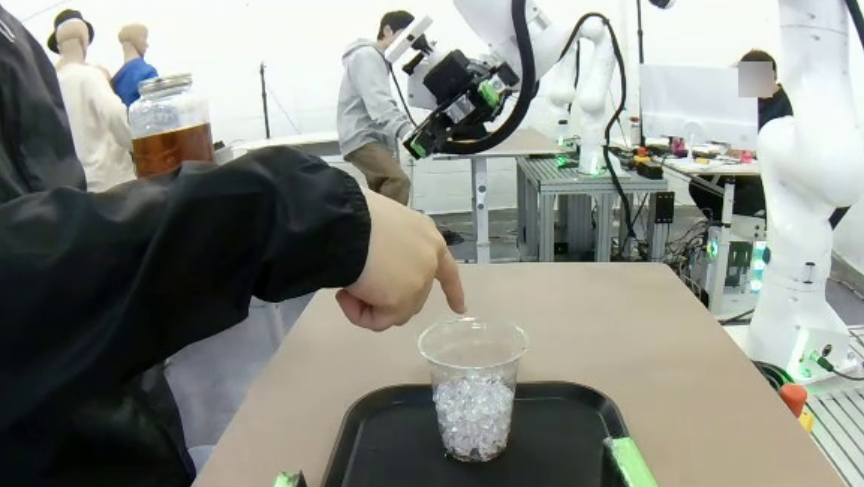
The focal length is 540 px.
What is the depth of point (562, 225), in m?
2.987
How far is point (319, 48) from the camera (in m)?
3.583
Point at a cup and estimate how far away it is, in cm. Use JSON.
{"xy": [473, 388], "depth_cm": 42.0}
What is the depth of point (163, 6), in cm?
334.8
